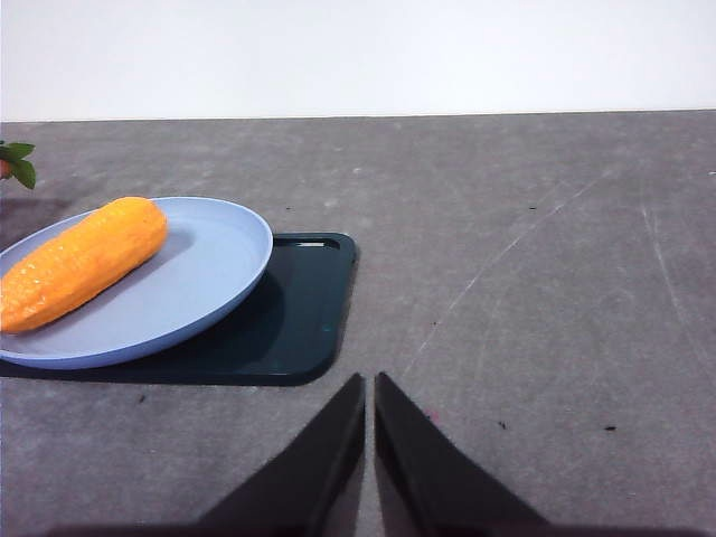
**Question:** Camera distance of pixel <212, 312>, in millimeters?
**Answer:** 291 millimeters

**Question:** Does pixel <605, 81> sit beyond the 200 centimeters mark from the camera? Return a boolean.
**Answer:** false

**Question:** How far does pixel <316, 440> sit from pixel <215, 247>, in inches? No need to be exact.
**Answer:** 13 inches

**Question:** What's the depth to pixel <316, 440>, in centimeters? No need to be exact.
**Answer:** 9 centimeters

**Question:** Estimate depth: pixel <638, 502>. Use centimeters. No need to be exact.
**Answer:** 22 centimeters

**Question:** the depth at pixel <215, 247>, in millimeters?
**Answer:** 395 millimeters

